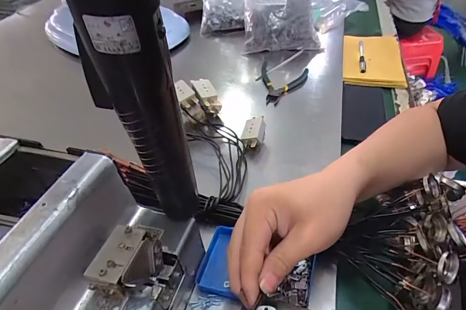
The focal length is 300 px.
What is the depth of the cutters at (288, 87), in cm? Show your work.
Edges: (261, 77), (307, 77)
True span ≈ 8.5 cm
Span in the image = 307 - 261 = 46 px
Distance = focal length × true span / span in the image = 300 × 8.5 / 46 = 55.4 cm
